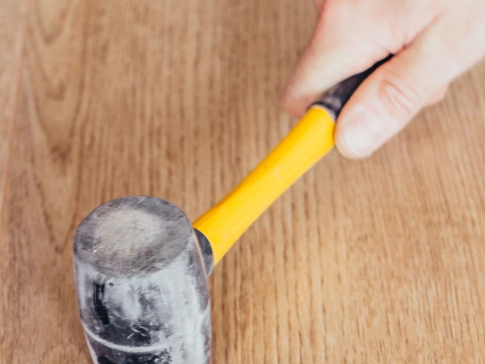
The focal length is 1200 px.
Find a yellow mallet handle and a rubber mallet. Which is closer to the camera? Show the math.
Yellow mallet handle: at (277, 170), depth ~ 46.5 cm
Rubber mallet: at (180, 263), depth ~ 40.7 cm
Compare the depths: 40.7 < 46.5
Closer to the camera: rubber mallet
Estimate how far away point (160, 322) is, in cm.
41.8
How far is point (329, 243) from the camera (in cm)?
51.0
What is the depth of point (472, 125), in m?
0.547
